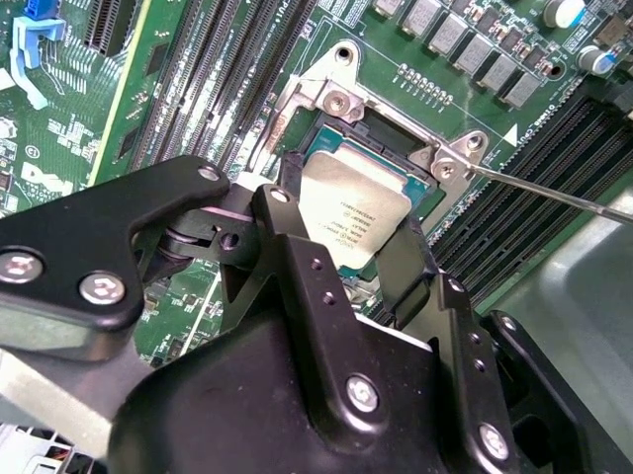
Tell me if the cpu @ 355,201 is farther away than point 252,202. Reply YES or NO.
YES
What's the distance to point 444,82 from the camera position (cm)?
From the viewpoint of this photo, point 444,82 is 12.9 centimeters away.
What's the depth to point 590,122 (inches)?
Point 590,122 is at a depth of 5.2 inches.
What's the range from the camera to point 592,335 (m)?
The distance between the lens and point 592,335 is 0.141 meters.
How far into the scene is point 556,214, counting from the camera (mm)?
Point 556,214 lies at roughly 153 millimeters from the camera.
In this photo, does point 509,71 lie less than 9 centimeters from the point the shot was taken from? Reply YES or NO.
NO
